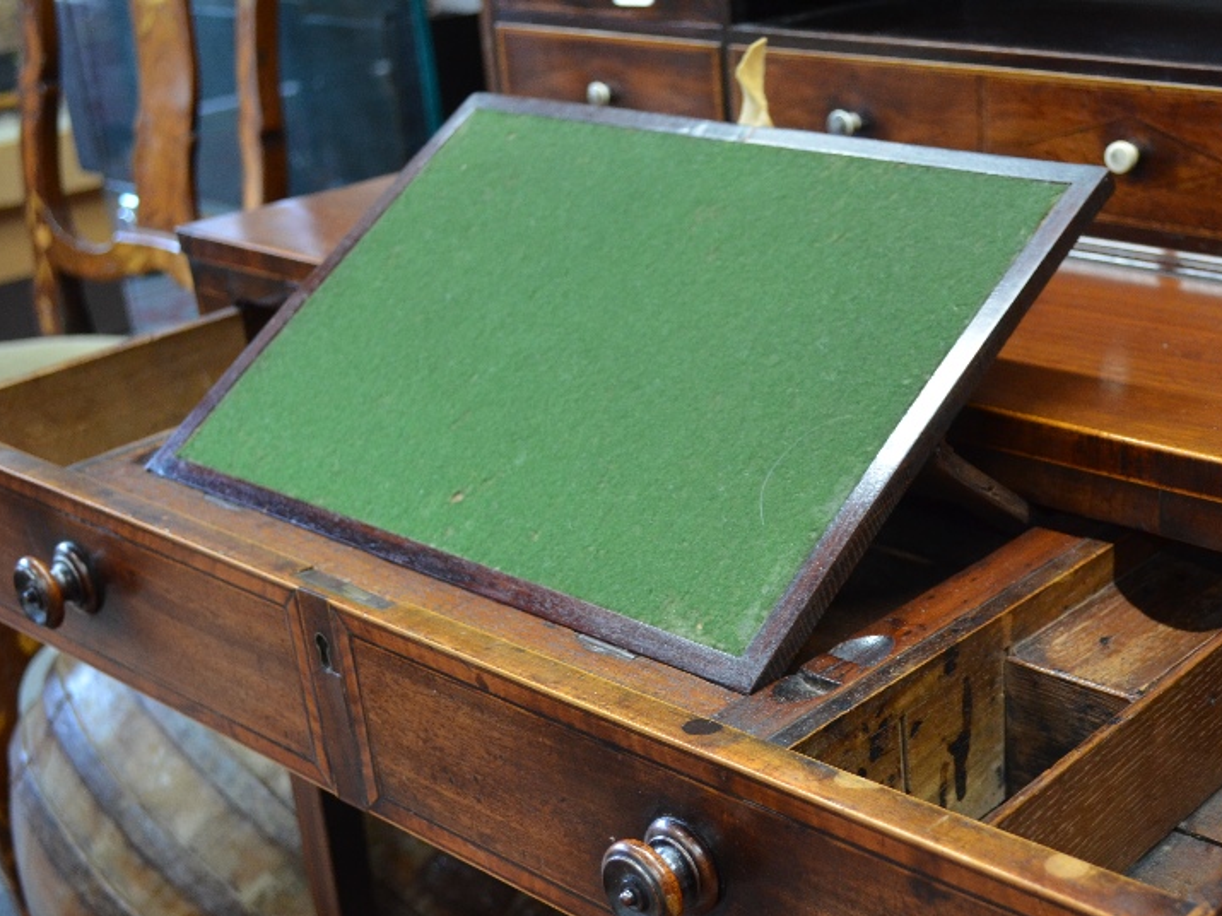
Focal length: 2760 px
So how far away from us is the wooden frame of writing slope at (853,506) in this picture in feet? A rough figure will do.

4 ft.

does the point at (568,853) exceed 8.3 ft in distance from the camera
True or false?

False.

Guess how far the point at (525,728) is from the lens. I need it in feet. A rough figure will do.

4 ft.

